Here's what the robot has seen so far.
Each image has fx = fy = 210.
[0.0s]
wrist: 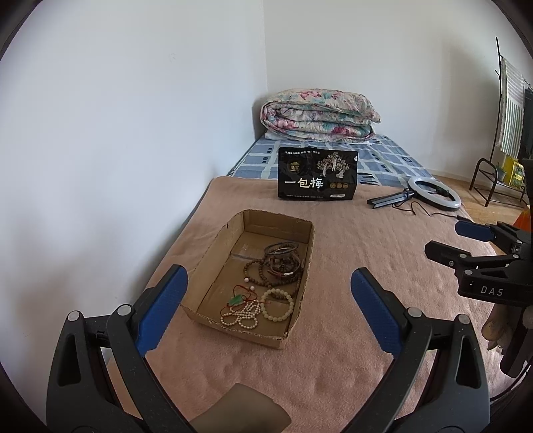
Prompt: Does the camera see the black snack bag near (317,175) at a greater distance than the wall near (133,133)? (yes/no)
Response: Yes

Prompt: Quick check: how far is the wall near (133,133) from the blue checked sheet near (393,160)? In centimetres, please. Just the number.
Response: 113.2

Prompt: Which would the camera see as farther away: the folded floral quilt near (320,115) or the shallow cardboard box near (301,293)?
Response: folded floral quilt

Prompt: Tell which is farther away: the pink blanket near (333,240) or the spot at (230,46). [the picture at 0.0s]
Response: spot at (230,46)

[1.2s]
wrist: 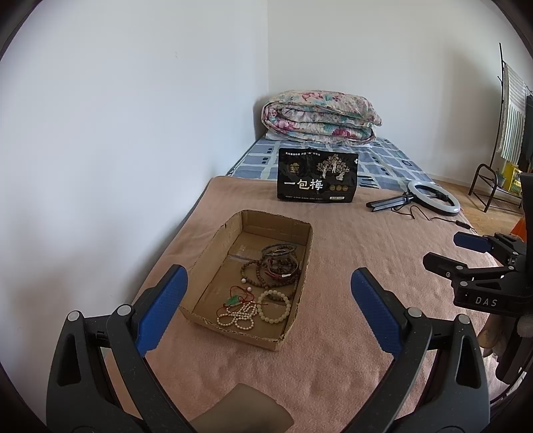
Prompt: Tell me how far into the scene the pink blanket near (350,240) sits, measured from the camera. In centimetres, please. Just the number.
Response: 45.3

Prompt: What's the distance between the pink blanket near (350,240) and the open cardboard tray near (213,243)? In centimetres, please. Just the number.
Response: 30.6

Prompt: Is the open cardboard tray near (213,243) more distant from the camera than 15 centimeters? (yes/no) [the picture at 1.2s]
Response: Yes

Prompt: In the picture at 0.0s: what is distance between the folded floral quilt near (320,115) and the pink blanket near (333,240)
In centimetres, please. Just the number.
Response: 90.8

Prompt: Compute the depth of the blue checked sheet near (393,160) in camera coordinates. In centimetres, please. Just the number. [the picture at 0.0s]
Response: 93.8

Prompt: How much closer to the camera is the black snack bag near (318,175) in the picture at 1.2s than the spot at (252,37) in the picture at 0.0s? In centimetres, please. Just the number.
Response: 36.7

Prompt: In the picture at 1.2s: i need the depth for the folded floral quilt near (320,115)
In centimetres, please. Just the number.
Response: 108.5

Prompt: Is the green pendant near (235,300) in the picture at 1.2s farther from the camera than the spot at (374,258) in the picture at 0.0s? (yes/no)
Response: No

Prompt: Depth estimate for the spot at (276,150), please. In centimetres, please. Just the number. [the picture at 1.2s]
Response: 105.3

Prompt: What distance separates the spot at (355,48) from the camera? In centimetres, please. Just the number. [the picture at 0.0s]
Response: 112.5

